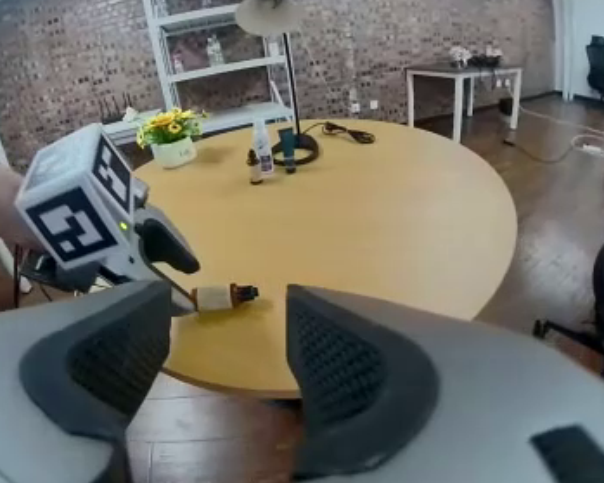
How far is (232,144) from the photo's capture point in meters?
0.854

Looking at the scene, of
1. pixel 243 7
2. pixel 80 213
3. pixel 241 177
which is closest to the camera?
pixel 80 213

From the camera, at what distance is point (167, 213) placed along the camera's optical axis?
51.7 cm

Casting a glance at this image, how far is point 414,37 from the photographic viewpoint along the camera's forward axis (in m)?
2.453

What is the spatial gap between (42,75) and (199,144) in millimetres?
2484

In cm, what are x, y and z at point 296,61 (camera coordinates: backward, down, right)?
(-221.2, -176.2, 2.7)

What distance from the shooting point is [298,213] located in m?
0.492

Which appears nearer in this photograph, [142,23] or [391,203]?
[391,203]

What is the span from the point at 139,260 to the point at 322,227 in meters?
0.305

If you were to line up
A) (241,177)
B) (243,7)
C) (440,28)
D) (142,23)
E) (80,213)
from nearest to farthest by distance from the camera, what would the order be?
(80,213) < (243,7) < (241,177) < (142,23) < (440,28)

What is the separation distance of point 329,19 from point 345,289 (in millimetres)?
2830

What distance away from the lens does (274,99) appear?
2278 mm

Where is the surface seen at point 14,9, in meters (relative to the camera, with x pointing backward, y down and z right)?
(-0.838, -2.055, -2.753)

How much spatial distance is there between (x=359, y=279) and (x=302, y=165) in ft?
1.285

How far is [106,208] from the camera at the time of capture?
0.143m

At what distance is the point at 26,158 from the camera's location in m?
1.806

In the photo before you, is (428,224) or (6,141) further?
(6,141)

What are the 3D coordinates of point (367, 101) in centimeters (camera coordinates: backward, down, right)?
(-270.9, -151.9, 81.6)

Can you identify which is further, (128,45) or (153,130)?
(128,45)

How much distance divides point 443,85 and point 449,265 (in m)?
3.641

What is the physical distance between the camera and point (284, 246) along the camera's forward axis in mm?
422

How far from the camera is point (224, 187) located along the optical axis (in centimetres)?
59.7

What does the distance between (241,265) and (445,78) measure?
3787 mm
